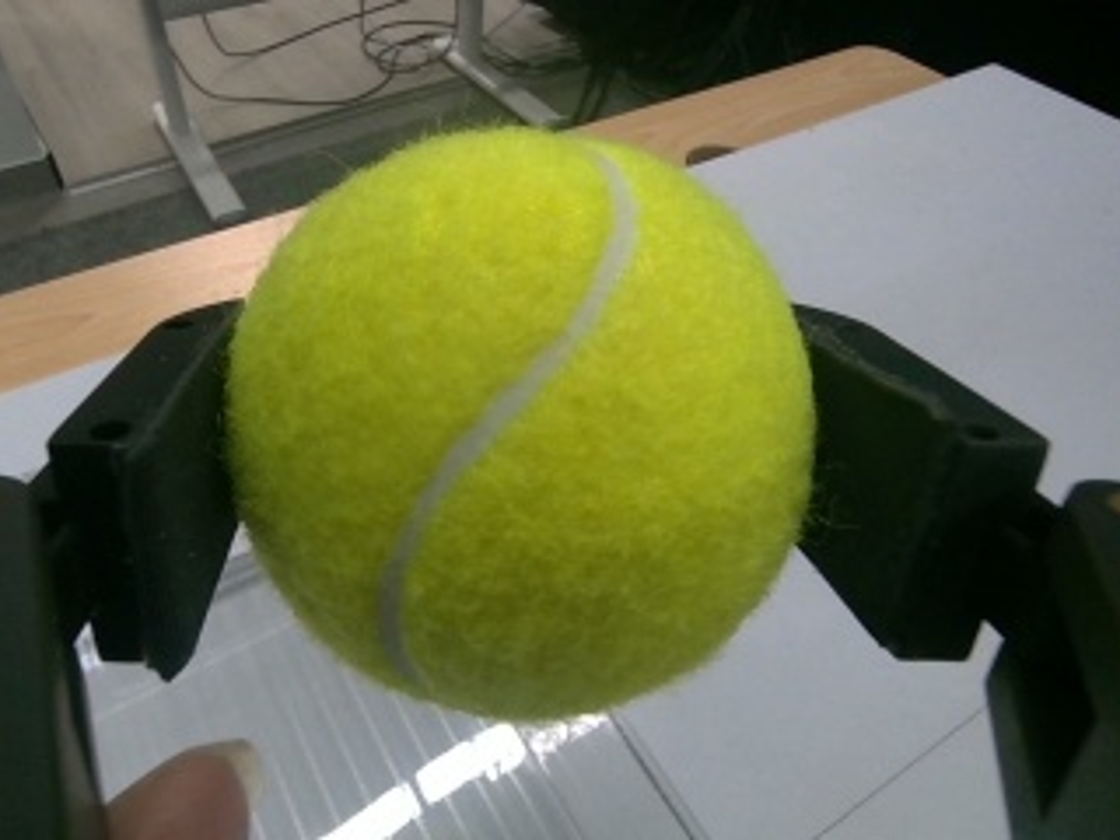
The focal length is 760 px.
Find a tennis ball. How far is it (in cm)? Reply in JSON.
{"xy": [523, 414], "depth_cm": 7.3}
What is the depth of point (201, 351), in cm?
9.3
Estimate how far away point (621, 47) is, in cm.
210.5
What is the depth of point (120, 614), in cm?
8.0
